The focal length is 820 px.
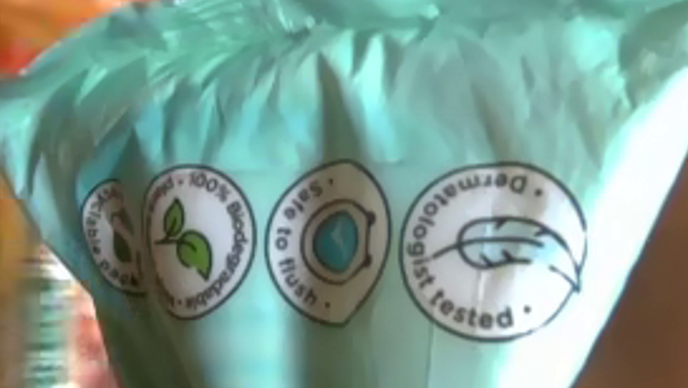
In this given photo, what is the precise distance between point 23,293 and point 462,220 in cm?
30.5

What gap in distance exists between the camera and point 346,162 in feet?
0.249

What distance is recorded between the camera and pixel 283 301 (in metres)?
0.074

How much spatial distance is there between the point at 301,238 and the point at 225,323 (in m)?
0.010

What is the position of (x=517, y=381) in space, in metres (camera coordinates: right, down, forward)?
(0.014, 0.015, 0.068)

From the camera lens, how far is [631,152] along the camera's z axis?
0.073m

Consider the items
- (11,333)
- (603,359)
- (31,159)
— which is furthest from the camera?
(603,359)

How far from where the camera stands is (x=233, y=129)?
80 millimetres

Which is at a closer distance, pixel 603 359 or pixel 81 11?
pixel 81 11

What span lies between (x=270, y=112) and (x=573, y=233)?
30 millimetres

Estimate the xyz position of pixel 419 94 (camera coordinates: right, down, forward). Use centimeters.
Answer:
(0.7, -0.9, 7.7)

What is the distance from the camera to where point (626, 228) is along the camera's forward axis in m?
0.072

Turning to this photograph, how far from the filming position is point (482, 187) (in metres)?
0.072

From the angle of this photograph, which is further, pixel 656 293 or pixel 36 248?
pixel 656 293

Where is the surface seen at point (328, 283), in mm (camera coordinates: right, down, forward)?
(-1, 8, 73)

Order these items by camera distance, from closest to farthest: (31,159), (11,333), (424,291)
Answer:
(424,291) → (31,159) → (11,333)

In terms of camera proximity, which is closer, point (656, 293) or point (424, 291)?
point (424, 291)

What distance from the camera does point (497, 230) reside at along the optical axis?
0.231 feet

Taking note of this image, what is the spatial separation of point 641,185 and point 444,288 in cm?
2.0

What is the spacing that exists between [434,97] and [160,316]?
3.4cm

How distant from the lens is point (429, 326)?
69mm

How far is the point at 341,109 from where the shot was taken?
0.256 ft
